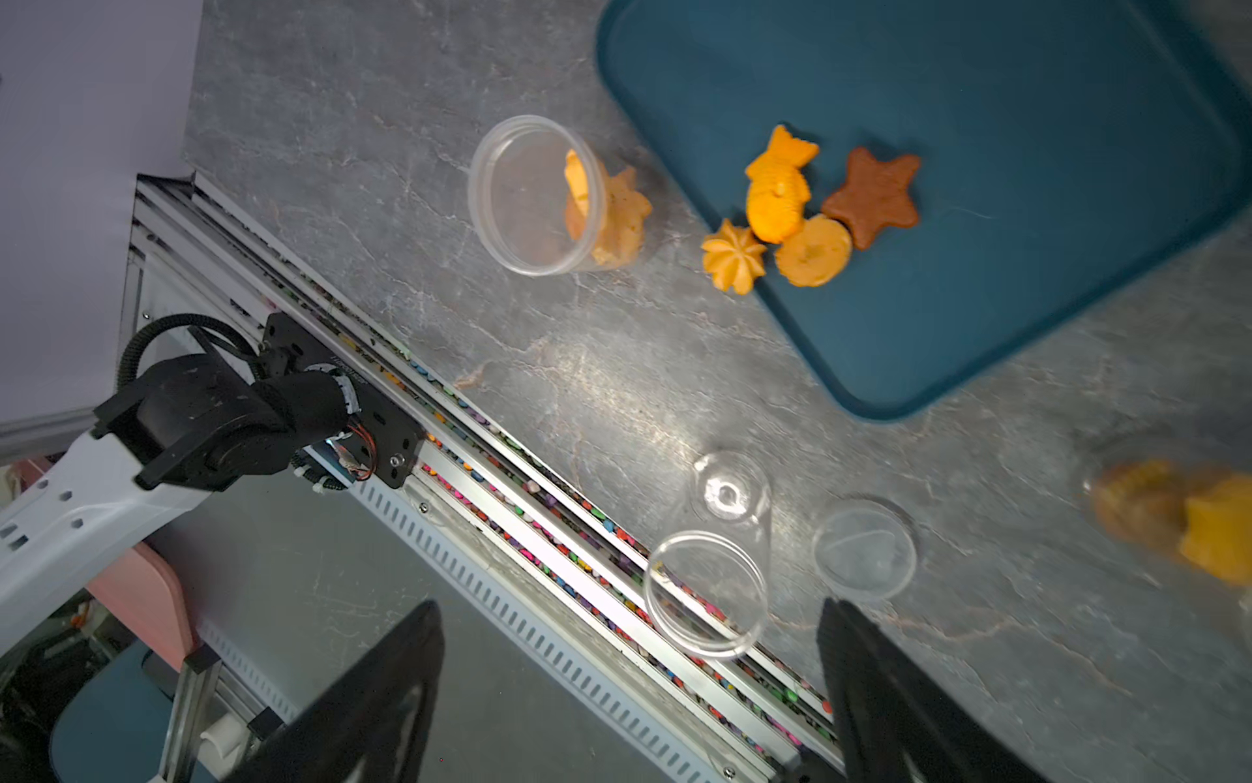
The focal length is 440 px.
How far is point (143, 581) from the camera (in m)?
0.56
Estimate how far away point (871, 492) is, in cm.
29.7
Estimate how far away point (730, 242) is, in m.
0.27
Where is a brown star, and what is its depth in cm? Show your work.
Location: (871, 202)
Opposite edges: (831, 194), (914, 206)
Apparent span = sqrt((914 - 831)^2 + (206 - 194)^2) = 84 px
Actual span ≈ 4.5 cm
Depth = focal length * actual span / apparent span = 440 * 4.5 / 84 = 23.6 cm
